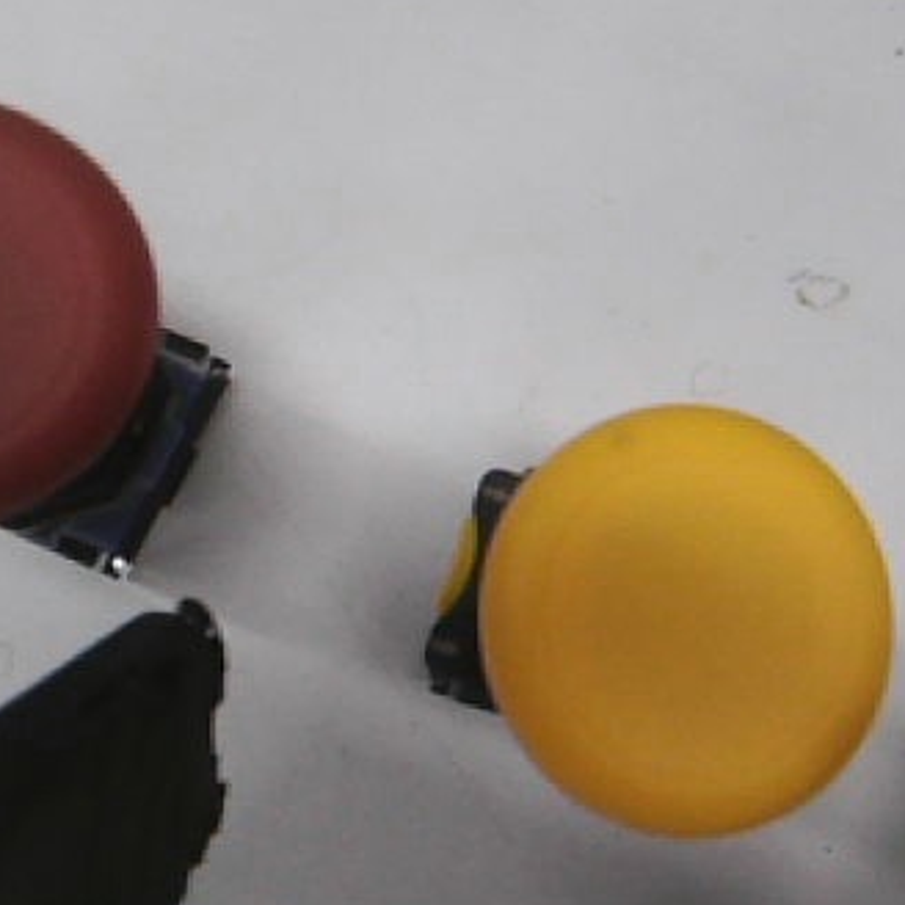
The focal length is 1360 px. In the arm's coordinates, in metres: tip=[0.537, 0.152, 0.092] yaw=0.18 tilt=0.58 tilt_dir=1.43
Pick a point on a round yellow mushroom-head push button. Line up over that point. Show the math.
Round yellow mushroom-head push button: at (685, 622)
Going straight down, the gripper lands at: (638, 779)
Gap right in the picture ≈ 0.003 m
Gap up in the picture ≈ 0.014 m
Picture right, in the arm's axes = (cos(yaw), sin(yaw)) = (cos(0.18), sin(0.18)) = (0.984, 0.179)
Picture up, in the arm's axes = (-sin(yaw), cos(yaw)) = (-0.179, 0.984)
Move = gap right × picture right + gap up × picture up = 0.003 × (0.984, 0.179) + 0.014 × (-0.179, 0.984) = (0.000, 0.014) m
Target = tip + move = (0.537, 0.152) + (0.000, 0.014) = (0.537, 0.166) m
Distance to move = √(0.000² + 0.014²) = 0.014 m
Lined up already (within 0.02 m)? 0.014 < 0.02, so yes
